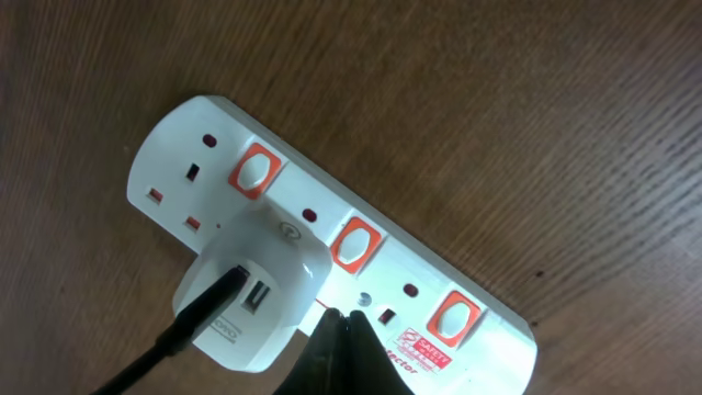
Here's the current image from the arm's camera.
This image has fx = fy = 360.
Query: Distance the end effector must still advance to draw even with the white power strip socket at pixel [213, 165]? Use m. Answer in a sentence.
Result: Depth-wise, along the approach, the white power strip socket at pixel [213, 165] lies in front of the fingers by 0.077 m.
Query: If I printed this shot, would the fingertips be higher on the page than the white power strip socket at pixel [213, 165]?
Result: No.
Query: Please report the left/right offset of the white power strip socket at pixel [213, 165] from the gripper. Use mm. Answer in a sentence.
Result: The left/right gap between the gripper fingers and the white power strip socket at pixel [213, 165] measures 60 mm left.
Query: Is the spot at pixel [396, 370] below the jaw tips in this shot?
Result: Yes.
